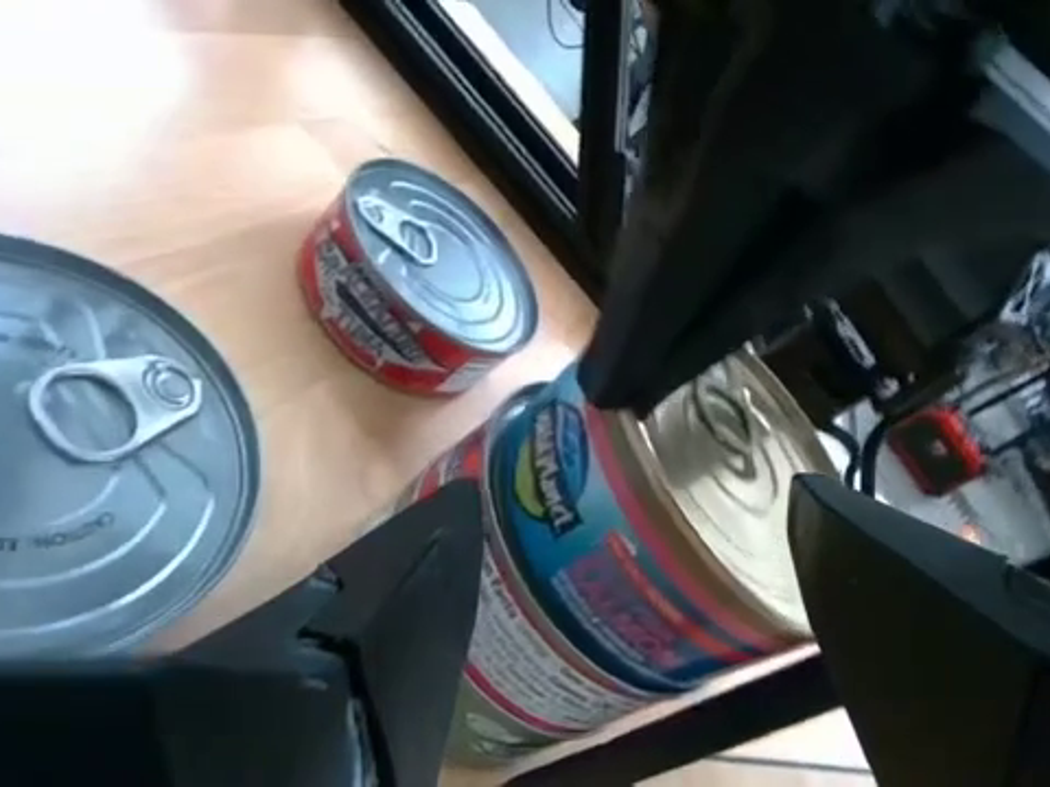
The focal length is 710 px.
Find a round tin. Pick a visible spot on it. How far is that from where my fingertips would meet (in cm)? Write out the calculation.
Where the fingertips would meet: at (622, 514), depth ~ 10.9 cm
Round tin: at (412, 272), depth ~ 24.3 cm
Ahead = object depth - fingertip depth = 24.3 - 10.9 = 13.4 cm
Right of the fingertips ~ -5.9 cm
Down from the fingertips ~ -6.0 cm
Distance = sqrt(ahead**2 + right**2 + down**2) = sqrt(13.4**2 + (-5.9)**2 + (-6.0)**2) = 15.8 cm
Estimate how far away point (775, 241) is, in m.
0.117
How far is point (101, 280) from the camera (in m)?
0.150
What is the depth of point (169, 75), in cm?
25.8
